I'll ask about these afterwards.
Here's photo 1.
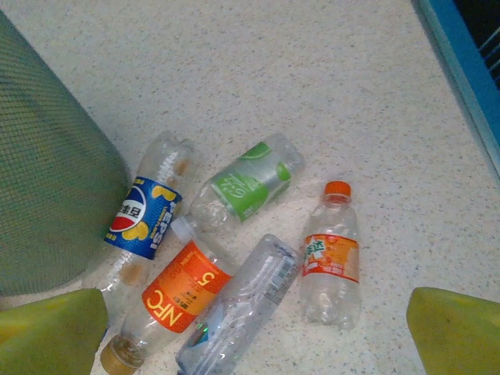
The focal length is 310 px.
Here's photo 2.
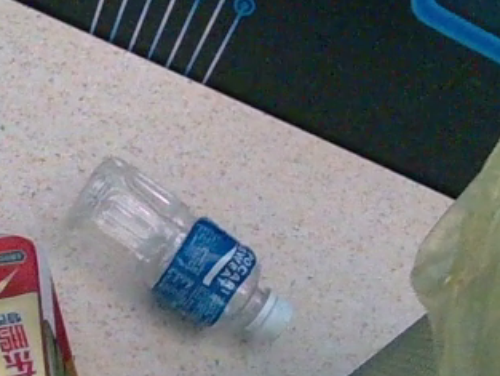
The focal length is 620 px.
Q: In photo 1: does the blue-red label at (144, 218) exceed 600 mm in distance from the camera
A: nope
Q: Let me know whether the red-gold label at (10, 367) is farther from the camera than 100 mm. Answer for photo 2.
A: yep
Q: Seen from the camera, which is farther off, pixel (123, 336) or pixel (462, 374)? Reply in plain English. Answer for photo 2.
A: Between pixel (462, 374) and pixel (123, 336), the one that lies farther from the camera is pixel (123, 336).
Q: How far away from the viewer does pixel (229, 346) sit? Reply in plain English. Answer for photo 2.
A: From where the picture was taken, pixel (229, 346) is about 431 mm away.
